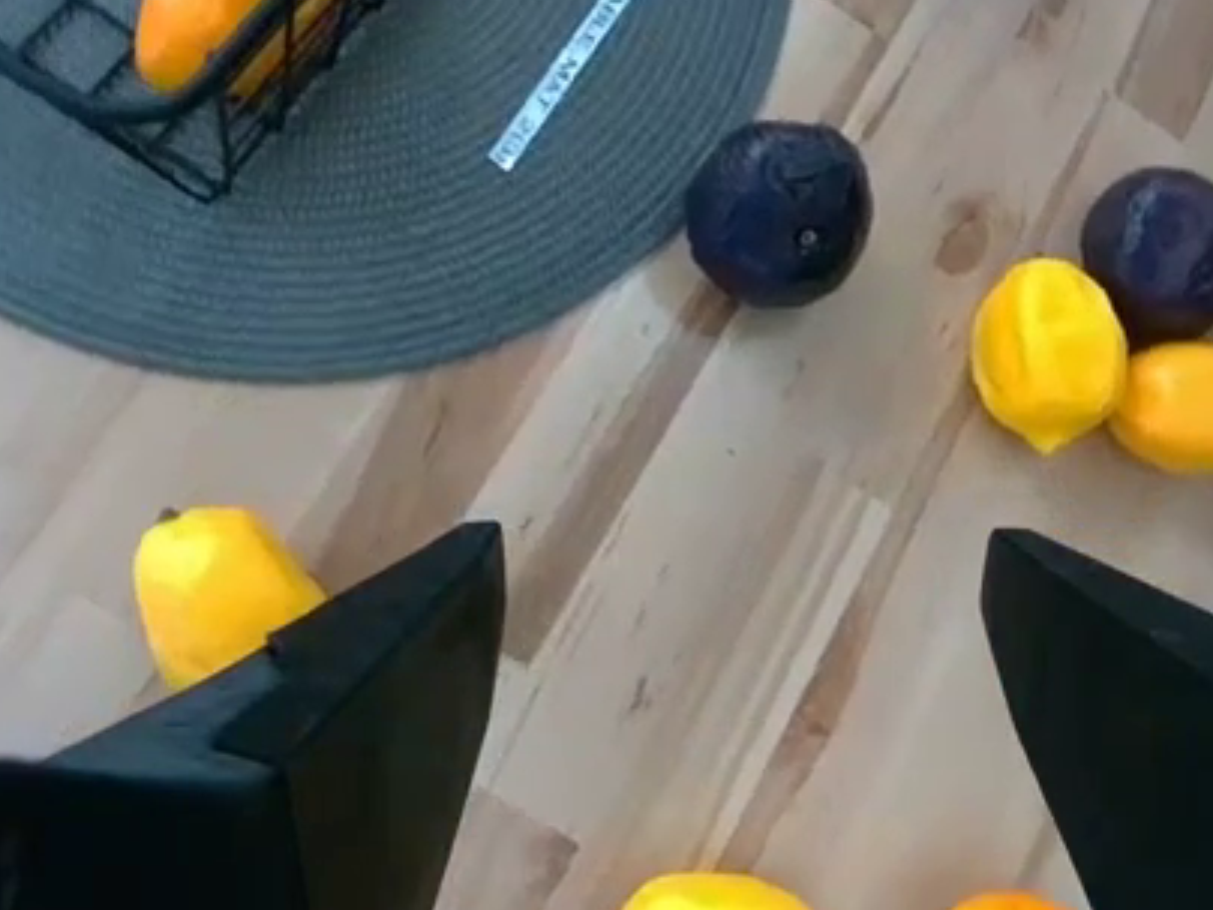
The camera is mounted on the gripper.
What's the yellow lemon near column 1046, row 334's width? Report lengths in m. Use a full sentence.
The span of the yellow lemon near column 1046, row 334 from edge to edge is 0.058 m.
